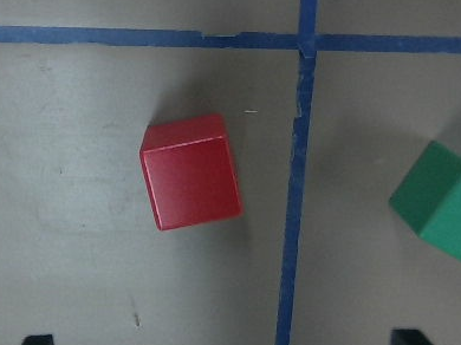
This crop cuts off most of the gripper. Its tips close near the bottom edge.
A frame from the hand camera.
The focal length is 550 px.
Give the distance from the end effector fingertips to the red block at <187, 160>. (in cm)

About 14.3 centimeters from the red block at <187, 160>.

